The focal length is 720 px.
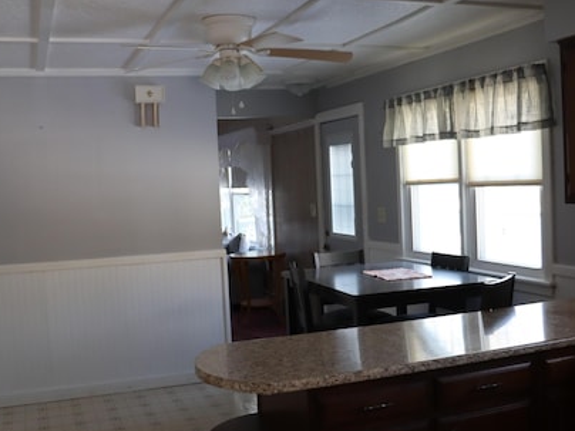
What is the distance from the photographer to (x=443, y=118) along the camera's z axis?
4.63 meters

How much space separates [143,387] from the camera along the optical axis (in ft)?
17.1

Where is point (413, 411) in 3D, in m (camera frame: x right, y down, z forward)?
(0.42, 0.66, 2.36)

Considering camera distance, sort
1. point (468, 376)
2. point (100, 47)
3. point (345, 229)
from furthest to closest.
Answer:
point (345, 229), point (100, 47), point (468, 376)

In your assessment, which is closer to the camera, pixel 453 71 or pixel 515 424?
pixel 515 424

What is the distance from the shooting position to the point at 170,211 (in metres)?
5.30

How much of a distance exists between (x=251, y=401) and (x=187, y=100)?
222cm

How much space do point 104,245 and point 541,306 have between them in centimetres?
316

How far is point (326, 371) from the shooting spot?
7.38ft

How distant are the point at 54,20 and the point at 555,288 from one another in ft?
9.56

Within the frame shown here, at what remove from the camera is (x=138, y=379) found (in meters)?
5.22

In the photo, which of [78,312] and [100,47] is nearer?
[100,47]

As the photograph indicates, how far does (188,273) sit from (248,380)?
10.6ft

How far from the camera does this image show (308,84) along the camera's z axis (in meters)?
6.40

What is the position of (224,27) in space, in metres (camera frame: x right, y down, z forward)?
(-0.31, -0.93, 3.61)

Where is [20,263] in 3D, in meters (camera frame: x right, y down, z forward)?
(-1.82, 0.33, 5.00)

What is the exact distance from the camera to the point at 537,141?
4017 mm

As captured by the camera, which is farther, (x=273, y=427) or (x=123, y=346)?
(x=123, y=346)

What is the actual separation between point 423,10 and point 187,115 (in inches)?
87.1

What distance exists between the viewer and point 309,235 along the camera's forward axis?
712cm

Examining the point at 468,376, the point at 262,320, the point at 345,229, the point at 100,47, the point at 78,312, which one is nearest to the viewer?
the point at 468,376

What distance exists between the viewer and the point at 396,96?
208 inches

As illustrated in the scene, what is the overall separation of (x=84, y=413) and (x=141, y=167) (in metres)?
1.74
